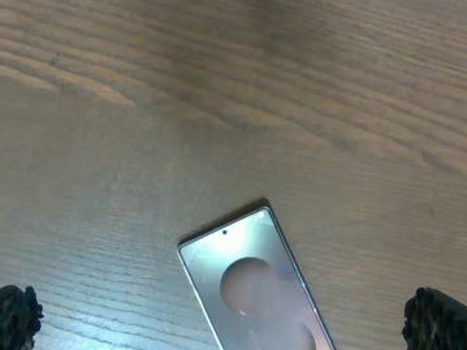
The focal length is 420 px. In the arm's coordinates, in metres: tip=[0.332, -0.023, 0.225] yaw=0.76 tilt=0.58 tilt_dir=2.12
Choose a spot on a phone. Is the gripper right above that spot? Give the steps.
Phone: pixel (238, 260)
Where the gripper would land: (181, 239)
Offset right in the image ≈ 0.045 m
Offset up in the image ≈ -0.017 m
Image right, in the arm's axes = (cos(yaw), sin(yaw)) = (cos(0.76), sin(0.76)) = (0.725, 0.689)
Image up, in the arm's axes = (-sin(yaw), cos(yaw)) = (-0.689, 0.725)
Move = offset right × image right + offset up × image up = 0.045 × (0.725, 0.689) + (-0.017) × (-0.689, 0.725) = (0.044, 0.019) m
New position = tip + move = (0.332, -0.023) + (0.044, 0.019) = (0.376, -0.004) m
Length of the move = √(0.044² + 0.019²) = 0.048 m
Lined up (within 0.02 m)? 0.048 ≥ 0.02, so no
